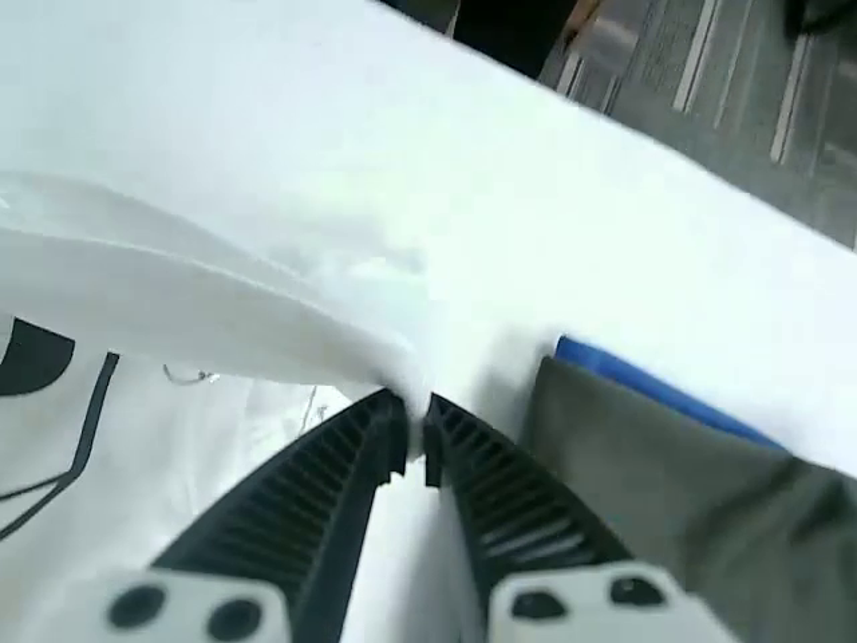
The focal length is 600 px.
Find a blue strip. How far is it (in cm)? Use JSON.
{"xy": [643, 382], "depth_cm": 24.5}
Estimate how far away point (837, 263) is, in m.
0.30
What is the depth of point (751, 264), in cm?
29.3
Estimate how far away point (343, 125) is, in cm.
26.4
